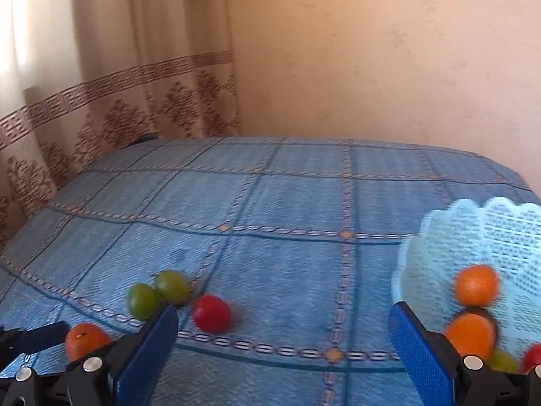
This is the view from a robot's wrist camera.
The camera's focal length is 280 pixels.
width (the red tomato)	2.9 centimetres
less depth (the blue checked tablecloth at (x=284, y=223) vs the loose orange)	The loose orange
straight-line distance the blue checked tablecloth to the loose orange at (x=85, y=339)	21.9 centimetres
